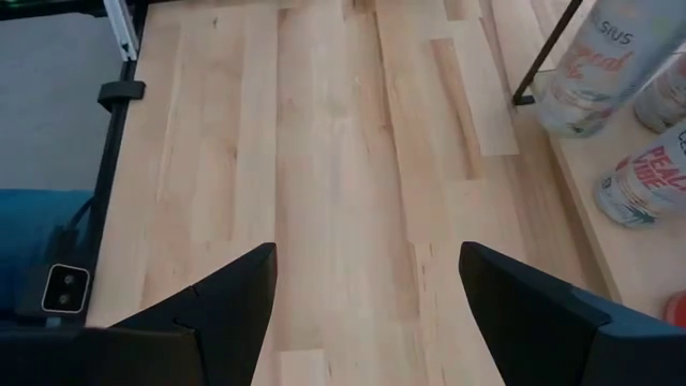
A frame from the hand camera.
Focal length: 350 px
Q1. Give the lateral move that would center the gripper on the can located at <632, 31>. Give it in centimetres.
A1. 17.8 centimetres right

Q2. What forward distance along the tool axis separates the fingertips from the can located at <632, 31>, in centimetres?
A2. 15.1 centimetres

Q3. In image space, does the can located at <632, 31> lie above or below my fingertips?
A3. above

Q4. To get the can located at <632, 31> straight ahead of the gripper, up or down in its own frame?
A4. up

